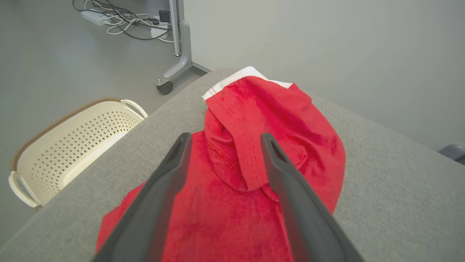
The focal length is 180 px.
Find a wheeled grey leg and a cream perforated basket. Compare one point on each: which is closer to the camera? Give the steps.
Wheeled grey leg: pixel (164, 83), depth ≈ 75.5 cm
Cream perforated basket: pixel (63, 149), depth ≈ 48.7 cm
Compare the depths: 48.7 < 75.5
Closer: cream perforated basket
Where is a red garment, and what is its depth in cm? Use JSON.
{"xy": [226, 227], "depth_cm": 14.9}
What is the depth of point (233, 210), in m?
0.156
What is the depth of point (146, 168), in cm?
20.0
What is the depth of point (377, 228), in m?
0.174
